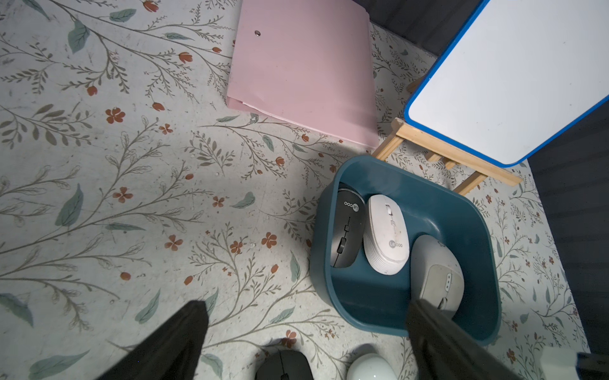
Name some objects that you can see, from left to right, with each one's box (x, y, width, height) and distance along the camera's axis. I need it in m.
1. pink folder: [227, 0, 152, 147]; 0.321 m
2. blue plastic bin: [310, 156, 191, 189]; 0.260 m
3. black computer mouse: [331, 187, 35, 81]; 0.249 m
4. white computer mouse: [363, 194, 47, 81]; 0.258 m
5. wooden easel: [372, 118, 150, 77]; 0.269 m
6. whiteboard: [404, 0, 205, 167]; 0.229 m
7. white computer mouse: [410, 235, 54, 83]; 0.267 m

